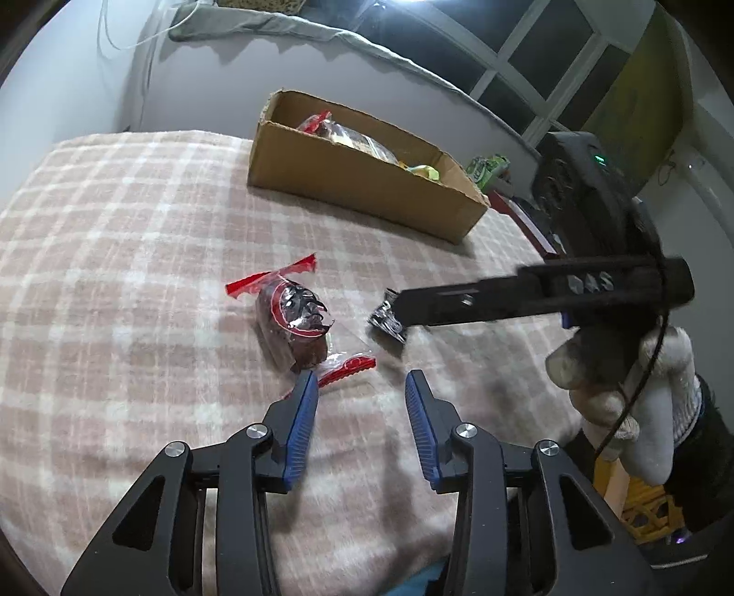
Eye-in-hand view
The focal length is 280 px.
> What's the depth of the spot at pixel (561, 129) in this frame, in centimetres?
144.8
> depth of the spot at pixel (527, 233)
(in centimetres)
80.8
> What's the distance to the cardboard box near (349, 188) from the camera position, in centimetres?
24.3
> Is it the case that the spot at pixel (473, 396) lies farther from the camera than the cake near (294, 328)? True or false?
True
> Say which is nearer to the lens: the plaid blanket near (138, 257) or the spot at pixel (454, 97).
plaid blanket near (138, 257)
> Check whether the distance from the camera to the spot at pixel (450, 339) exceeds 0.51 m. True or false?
False
